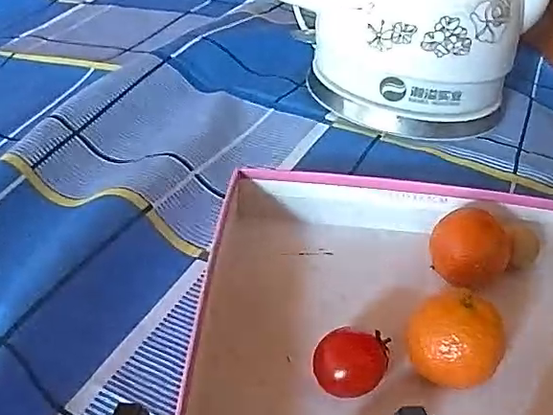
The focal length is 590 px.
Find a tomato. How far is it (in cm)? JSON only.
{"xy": [349, 363], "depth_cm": 21.7}
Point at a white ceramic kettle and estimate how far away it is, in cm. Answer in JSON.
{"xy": [424, 0], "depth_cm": 33.1}
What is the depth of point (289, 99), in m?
0.415
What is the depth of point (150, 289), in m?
0.268
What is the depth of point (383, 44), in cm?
35.5
